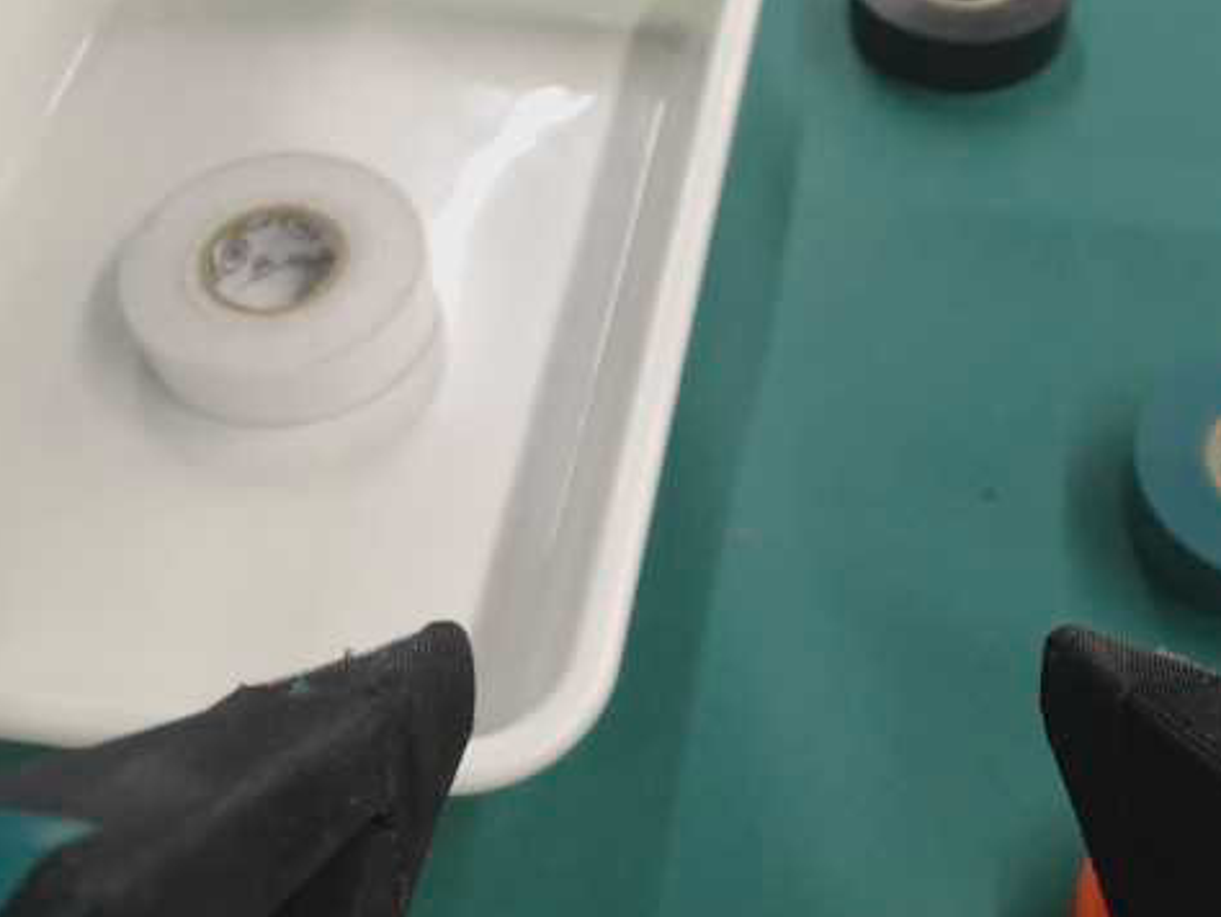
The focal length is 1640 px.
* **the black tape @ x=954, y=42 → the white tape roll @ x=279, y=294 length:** 20.1 cm
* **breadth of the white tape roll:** 7.5 cm
